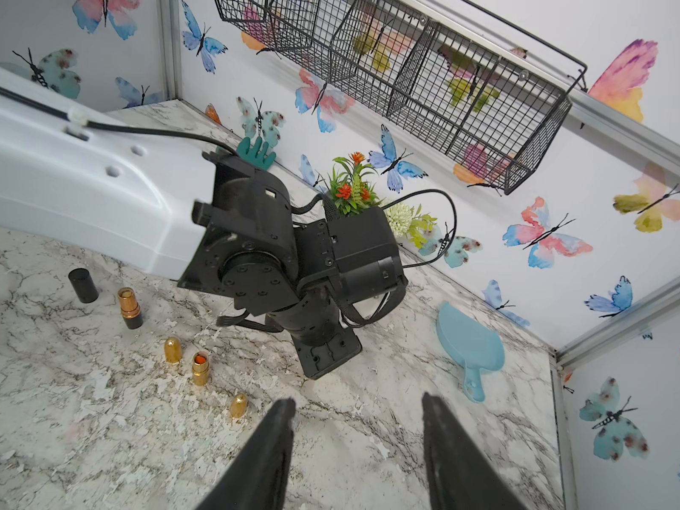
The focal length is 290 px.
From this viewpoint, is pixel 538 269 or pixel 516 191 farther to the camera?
pixel 538 269

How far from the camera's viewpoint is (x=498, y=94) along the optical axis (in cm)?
46.5

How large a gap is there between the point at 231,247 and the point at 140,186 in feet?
0.151

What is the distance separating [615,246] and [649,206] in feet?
0.263

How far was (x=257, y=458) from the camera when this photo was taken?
7.1 centimetres

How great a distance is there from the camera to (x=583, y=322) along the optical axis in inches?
23.84

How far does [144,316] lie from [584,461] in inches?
30.32

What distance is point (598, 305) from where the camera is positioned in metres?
0.575

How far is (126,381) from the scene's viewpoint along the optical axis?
1.149ft

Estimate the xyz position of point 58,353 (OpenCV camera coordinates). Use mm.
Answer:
(-328, 107, 346)

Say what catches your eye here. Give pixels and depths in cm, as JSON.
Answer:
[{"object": "closed gold bullet", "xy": [173, 349], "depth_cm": 36.4}, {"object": "matte black cylindrical cap", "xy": [83, 285], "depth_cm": 37.0}]

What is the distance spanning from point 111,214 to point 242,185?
6.2 cm

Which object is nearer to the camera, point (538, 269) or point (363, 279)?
point (363, 279)

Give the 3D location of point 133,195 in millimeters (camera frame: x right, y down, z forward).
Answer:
(-89, -24, 127)

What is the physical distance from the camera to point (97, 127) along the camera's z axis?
0.124 metres

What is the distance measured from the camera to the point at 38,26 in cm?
54.4

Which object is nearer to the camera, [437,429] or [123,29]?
[437,429]

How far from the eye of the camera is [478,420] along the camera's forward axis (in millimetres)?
467
